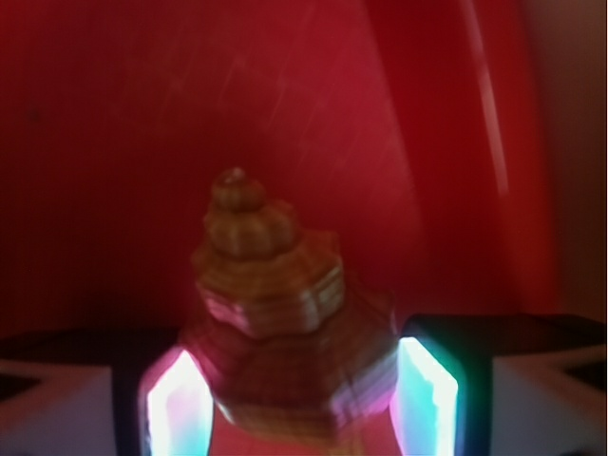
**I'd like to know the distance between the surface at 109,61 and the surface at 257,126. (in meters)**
0.035 m

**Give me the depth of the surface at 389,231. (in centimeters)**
8.6 cm

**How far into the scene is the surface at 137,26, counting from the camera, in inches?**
2.5 in

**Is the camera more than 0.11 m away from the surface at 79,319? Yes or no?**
No

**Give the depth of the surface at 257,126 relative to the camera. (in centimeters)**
7.4 cm

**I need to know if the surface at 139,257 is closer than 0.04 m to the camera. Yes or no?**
No

